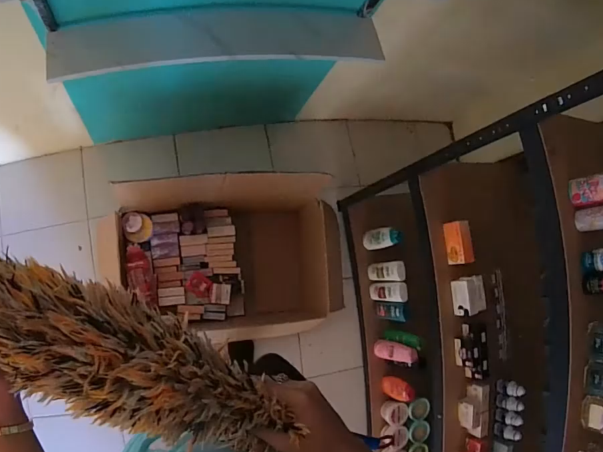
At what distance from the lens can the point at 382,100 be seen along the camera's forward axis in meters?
1.368

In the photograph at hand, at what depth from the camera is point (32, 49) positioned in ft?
2.409

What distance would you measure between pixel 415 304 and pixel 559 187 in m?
0.652

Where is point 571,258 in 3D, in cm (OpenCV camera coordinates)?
(43.7, 2.8, 55.0)

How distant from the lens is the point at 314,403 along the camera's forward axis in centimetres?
34.1

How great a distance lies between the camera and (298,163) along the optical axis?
1.346 meters

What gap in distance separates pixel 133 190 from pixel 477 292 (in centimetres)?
84.7

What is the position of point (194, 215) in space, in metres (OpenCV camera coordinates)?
(-0.292, -0.032, 1.107)

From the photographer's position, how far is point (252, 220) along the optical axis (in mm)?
1237

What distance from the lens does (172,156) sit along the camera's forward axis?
125.5cm

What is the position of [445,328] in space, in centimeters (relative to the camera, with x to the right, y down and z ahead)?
(34.3, 22.0, 89.4)

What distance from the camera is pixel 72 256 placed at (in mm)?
1111

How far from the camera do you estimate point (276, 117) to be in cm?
126.2

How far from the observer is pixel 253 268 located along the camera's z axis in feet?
4.071
